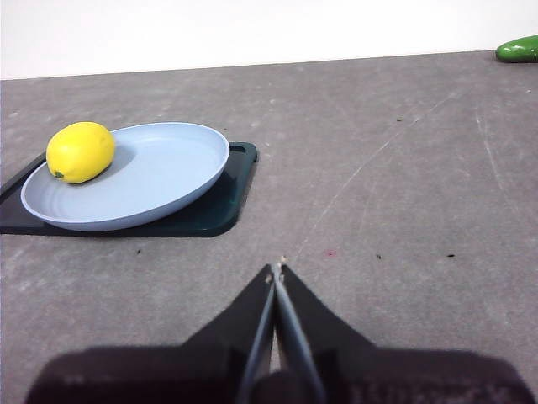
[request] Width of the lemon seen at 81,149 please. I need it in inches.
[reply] 2.8 inches
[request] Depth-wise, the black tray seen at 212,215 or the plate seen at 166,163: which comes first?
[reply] The black tray
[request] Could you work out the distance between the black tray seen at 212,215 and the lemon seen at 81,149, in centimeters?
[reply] 15.3 centimeters
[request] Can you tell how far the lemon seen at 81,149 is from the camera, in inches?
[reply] 14.8 inches
